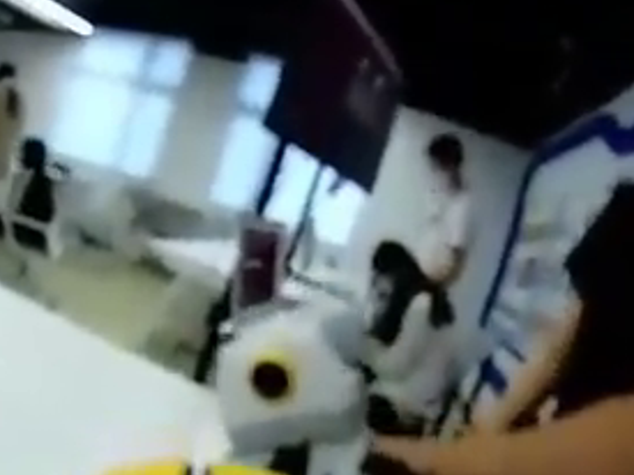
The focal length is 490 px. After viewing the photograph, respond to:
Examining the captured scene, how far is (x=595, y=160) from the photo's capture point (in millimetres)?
2645

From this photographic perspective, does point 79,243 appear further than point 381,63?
Yes

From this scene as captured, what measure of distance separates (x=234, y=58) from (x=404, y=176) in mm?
1979

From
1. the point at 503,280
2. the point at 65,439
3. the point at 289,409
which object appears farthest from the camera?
the point at 503,280

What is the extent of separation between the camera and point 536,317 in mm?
2820

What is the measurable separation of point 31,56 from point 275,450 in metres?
5.681

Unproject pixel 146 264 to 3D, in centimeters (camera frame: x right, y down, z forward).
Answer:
(-162.9, 26.1, 444.0)

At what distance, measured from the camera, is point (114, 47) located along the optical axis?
14.711ft

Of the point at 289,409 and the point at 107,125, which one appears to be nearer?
the point at 289,409

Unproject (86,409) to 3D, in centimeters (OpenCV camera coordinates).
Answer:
(-34.3, 27.0, 65.0)

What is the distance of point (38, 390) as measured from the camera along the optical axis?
63.0cm

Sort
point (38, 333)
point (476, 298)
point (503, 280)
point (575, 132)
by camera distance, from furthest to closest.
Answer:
point (476, 298), point (503, 280), point (575, 132), point (38, 333)

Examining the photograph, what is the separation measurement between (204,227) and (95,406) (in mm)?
3846

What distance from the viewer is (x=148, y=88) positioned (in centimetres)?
448.5

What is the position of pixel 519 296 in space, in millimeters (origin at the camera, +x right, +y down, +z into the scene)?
(1479, 410, 3253)

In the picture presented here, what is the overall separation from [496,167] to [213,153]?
2673 millimetres

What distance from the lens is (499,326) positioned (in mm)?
3410

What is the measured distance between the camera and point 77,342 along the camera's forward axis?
0.861 meters

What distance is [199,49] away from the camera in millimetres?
4471

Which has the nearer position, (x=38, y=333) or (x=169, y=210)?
(x=38, y=333)

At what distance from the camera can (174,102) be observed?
176.56 inches

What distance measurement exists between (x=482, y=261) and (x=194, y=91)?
10.343 feet

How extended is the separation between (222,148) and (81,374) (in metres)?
3.897
